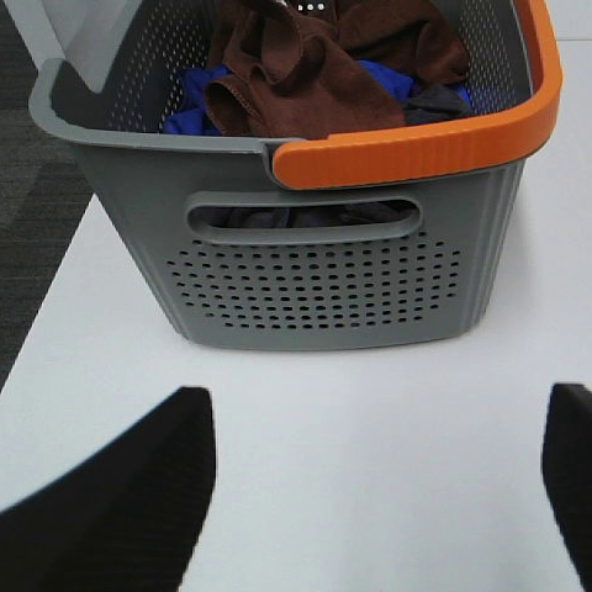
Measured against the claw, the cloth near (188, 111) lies left.
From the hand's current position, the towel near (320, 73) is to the left.
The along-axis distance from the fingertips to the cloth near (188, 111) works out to 37.9 centimetres.
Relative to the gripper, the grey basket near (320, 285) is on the left.
